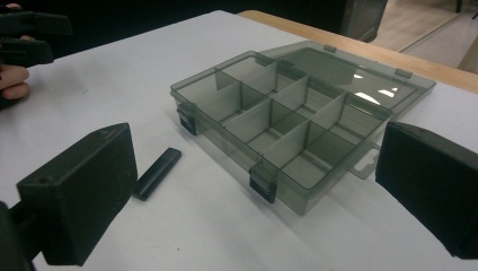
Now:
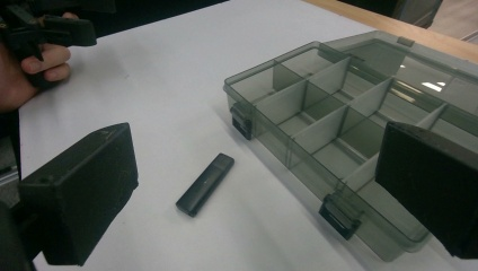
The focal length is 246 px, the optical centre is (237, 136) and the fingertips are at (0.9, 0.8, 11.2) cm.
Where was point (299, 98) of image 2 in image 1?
[236, 98]
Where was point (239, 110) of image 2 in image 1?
[183, 109]
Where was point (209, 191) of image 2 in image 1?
[159, 178]
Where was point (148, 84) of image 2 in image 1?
[105, 96]
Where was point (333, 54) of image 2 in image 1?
[267, 61]
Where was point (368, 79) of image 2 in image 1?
[293, 78]
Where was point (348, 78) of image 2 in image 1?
[280, 79]
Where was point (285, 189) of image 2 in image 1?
[224, 171]
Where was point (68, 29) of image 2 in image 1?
[25, 50]
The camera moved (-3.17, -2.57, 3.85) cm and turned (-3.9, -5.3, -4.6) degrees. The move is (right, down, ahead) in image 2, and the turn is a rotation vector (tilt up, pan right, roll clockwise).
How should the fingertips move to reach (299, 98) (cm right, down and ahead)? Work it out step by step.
In image 1: (236, 98)
Lens distortion: small
Without the rotation = (236, 98) rotated by (3.9, 5.3, 4.6) degrees = (263, 81)
Parallax in x = 263 - 299 = -36 px
Pixels from centre = 263 - 237 = 26 px
Depth = (focal length · move right - pixels from centre · move ahead) / parallax = (246 · (-3.17) - 26 · 3.85) / (-36) = (-779.82 - 100.1) / (-36) = -879.92 / (-36) = 24.4 cm
Right of the camera = (x - centre x) · depth / focal length = (299 - 237) · 24.4 / 246 = 6.1 cm
Down from the camera = (y - centre y) · depth / focal length = (98 - 136) · 24.4 / 246 = -3.8 cm
From the fingertips = (right, down, depth) - fingertips = (6.1, -3.8, 24.4) - (0.9, 0.8, 11.2) = (5.2, -4.6, 13.2) cm
If I closed now, would that point be between the fingertips? no
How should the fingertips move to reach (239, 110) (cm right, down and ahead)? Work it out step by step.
In image 1: (183, 109)
Lens distortion: small
Without the rotation = (183, 109) rotated by (3.9, 5.3, 4.6) degrees = (209, 89)
Parallax in x = 209 - 239 = -30 px
Pixels from centre = 209 - 237 = -28 px
Depth = (focal length · move right - pixels from centre · move ahead) / parallax = (246 · (-3.17) - (-28) · 3.85) / (-30) = (-779.82 - (-107.8)) / (-30) = -672.02 / (-30) = 22.4 cm
Right of the camera = (x - centre x) · depth / focal length = (239 - 237) · 22.4 / 246 = 0.2 cm
Down from the camera = (y - centre y) · depth / focal length = (110 - 136) · 22.4 / 246 = -2.4 cm
From the fingertips = (right, down, depth) - fingertips = (0.2, -2.4, 22.4) - (0.9, 0.8, 11.2) = (-0.7, -3.2, 11.2) cm
If I closed now, would that point be between the fingertips? no
